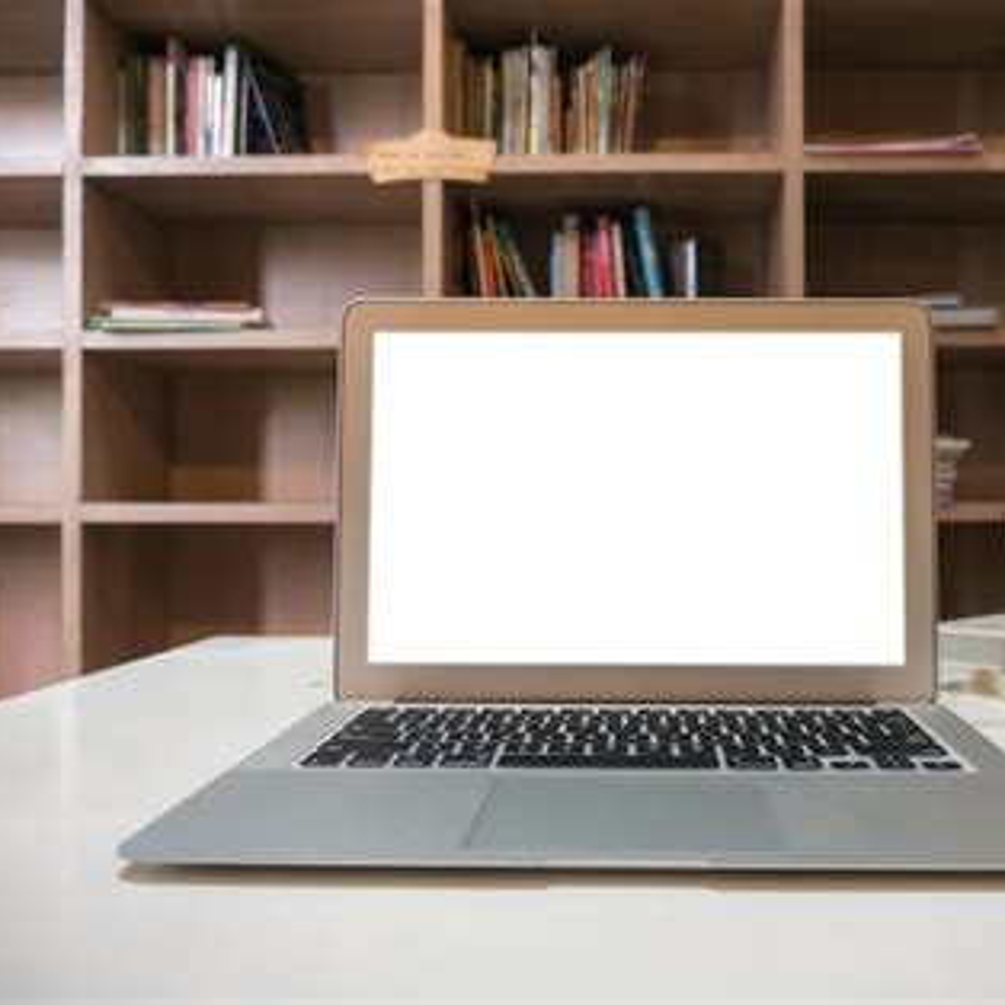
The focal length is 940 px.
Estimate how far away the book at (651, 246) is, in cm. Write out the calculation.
Edges: (640, 205), (657, 298)
Actual span ≈ 19.1 cm
Apparent span = √((657 - 640)² + (298 - 205)²) = 95 px
Depth = focal length × actual span / apparent span = 940 × 19.1 / 95 = 189.0 cm
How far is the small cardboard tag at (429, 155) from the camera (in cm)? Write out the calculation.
Edges: (363, 155), (496, 155)
Actual span ≈ 24.6 cm
Apparent span = 496 - 363 = 133 px
Depth = focal length × actual span / apparent span = 940 × 24.6 / 133 = 173.9 cm
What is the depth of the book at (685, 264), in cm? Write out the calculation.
Edges: (684, 238), (686, 298)
Actual span ≈ 12.3 cm
Apparent span = √((686 - 684)² + (298 - 238)²) = 60 px
Depth = focal length × actual span / apparent span = 940 × 12.3 / 60 = 192.7 cm
